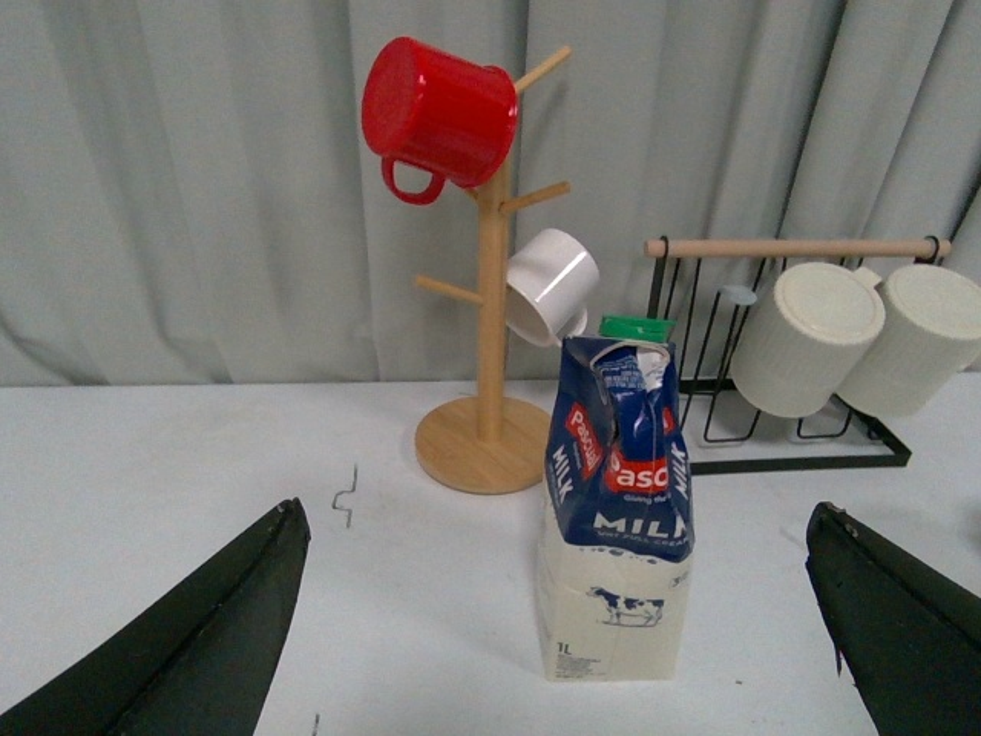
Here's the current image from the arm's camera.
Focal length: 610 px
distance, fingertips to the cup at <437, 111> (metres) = 0.284
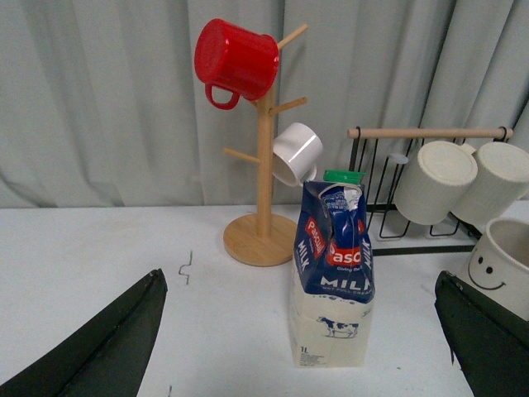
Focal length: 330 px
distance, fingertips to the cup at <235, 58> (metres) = 0.282
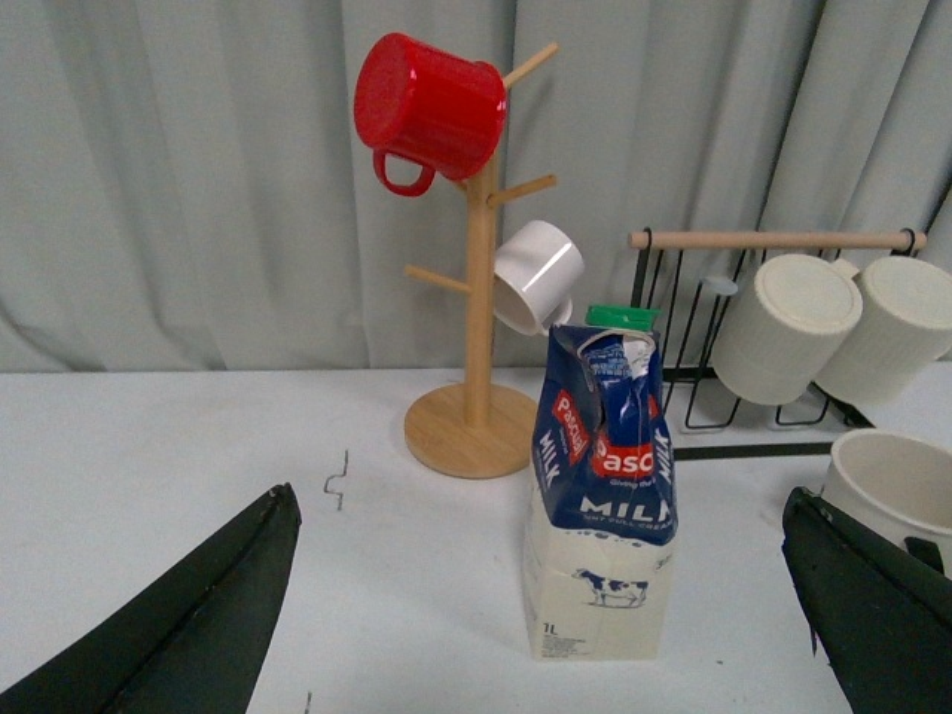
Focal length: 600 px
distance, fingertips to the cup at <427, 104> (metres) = 0.282
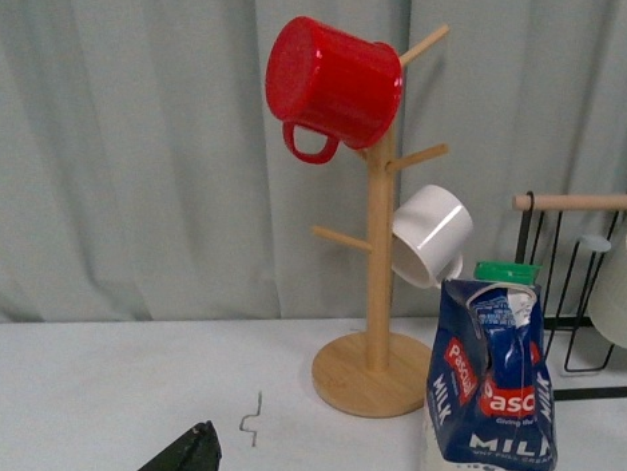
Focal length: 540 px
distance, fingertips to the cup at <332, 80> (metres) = 0.282
